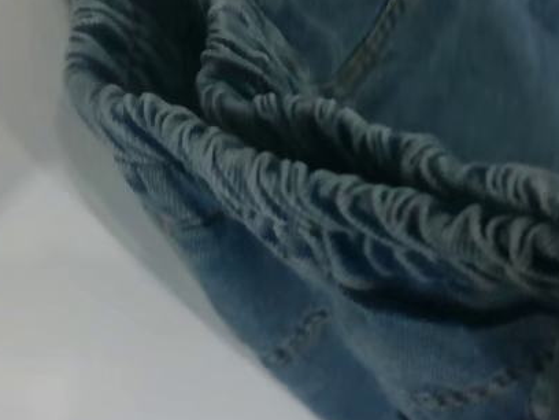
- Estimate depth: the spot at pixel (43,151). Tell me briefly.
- Roughly 263 millimetres from the viewpoint.
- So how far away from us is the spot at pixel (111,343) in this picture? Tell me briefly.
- 293 millimetres from the camera.
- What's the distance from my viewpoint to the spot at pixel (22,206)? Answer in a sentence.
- It's roughly 263 millimetres from the lens.
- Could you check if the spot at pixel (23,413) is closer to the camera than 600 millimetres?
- yes
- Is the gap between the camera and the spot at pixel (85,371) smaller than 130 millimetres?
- no
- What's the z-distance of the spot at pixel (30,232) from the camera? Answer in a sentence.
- The spot at pixel (30,232) sits about 267 millimetres away.
